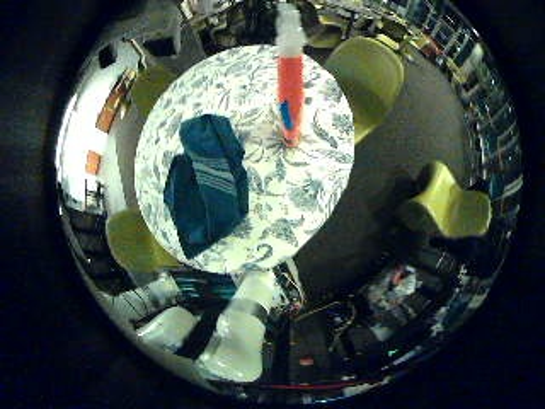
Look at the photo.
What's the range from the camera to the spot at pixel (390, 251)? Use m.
approx. 0.977 m

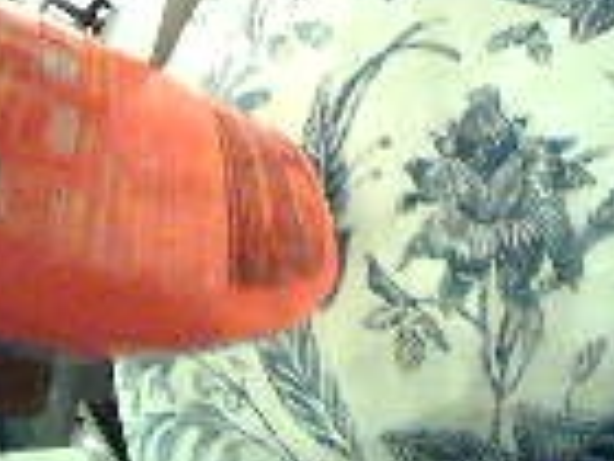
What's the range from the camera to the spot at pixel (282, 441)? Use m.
approx. 0.143 m

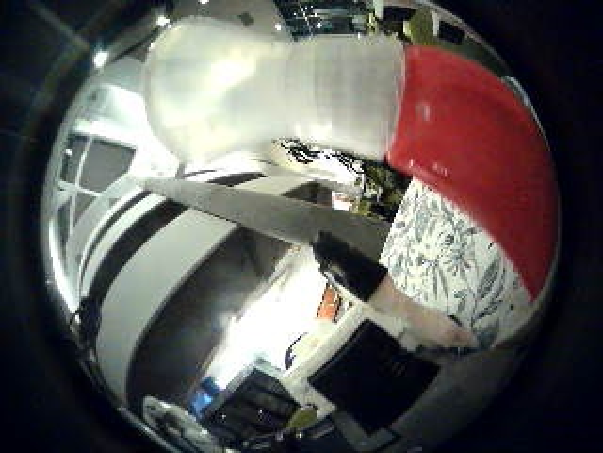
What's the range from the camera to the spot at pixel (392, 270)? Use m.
approx. 0.447 m

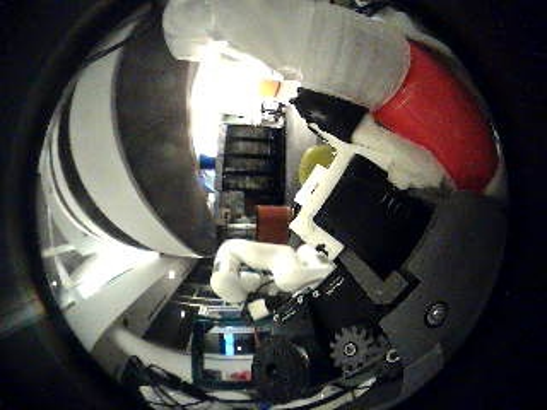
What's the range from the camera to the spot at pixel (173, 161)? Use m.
approx. 1.792 m

